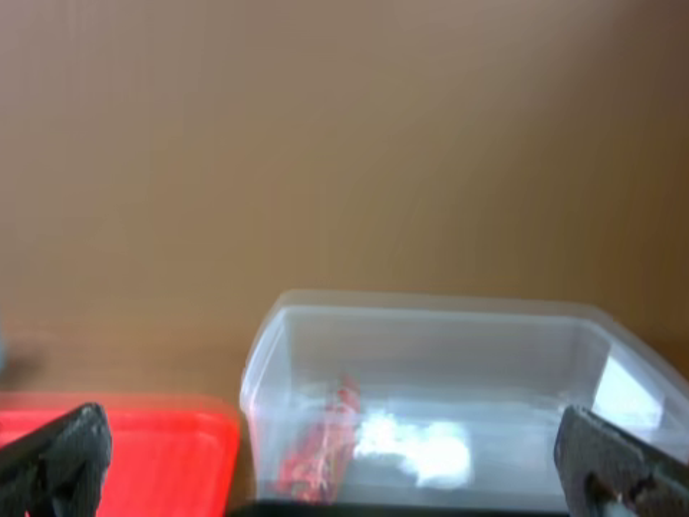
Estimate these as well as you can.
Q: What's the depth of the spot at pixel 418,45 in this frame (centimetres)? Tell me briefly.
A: In this image, the depth of the spot at pixel 418,45 is roughly 54.1 centimetres.
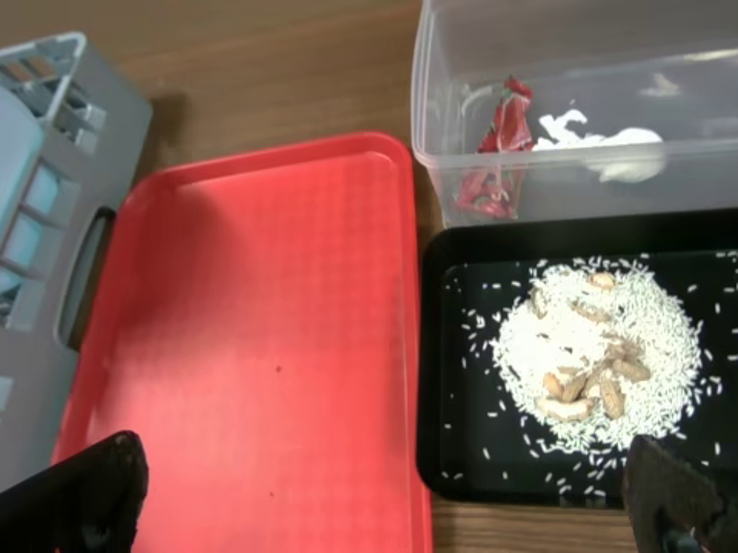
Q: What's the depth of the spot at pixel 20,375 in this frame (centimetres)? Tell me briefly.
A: In this image, the depth of the spot at pixel 20,375 is roughly 40.5 centimetres.
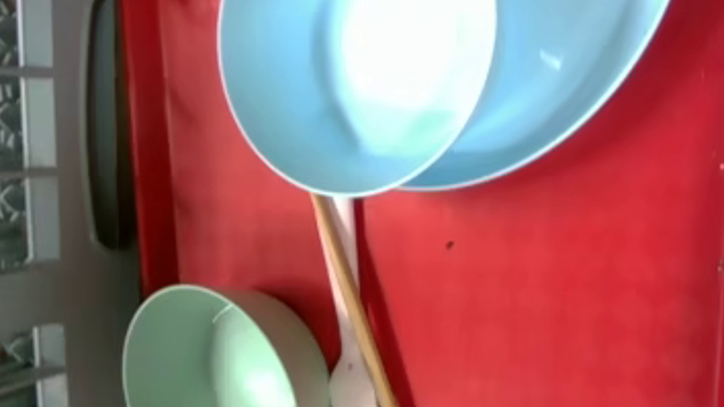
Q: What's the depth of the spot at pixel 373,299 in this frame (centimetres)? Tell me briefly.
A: In this image, the depth of the spot at pixel 373,299 is roughly 31.1 centimetres.
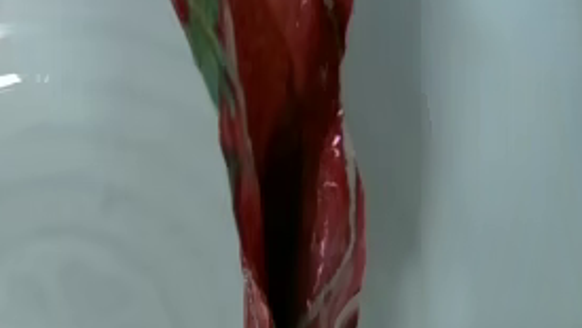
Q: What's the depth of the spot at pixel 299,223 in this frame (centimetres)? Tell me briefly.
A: In this image, the depth of the spot at pixel 299,223 is roughly 8.3 centimetres.
